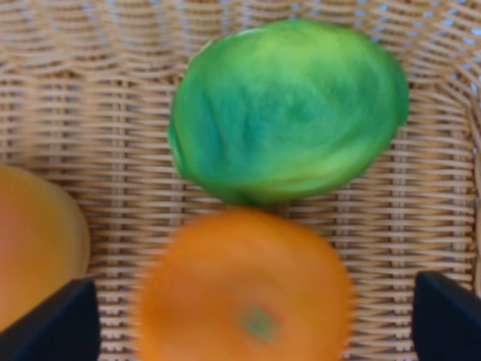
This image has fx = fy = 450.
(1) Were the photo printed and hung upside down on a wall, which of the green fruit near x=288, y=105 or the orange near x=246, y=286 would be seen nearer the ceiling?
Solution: The orange
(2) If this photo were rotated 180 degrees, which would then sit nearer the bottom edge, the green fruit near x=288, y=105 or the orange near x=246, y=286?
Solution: The green fruit
